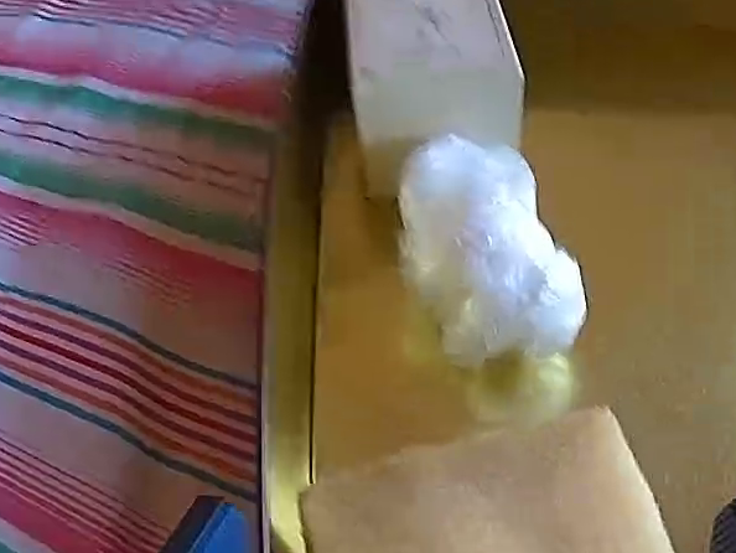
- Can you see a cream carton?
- yep
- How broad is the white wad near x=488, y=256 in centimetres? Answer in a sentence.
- The white wad near x=488, y=256 has a width of 4.0 cm.
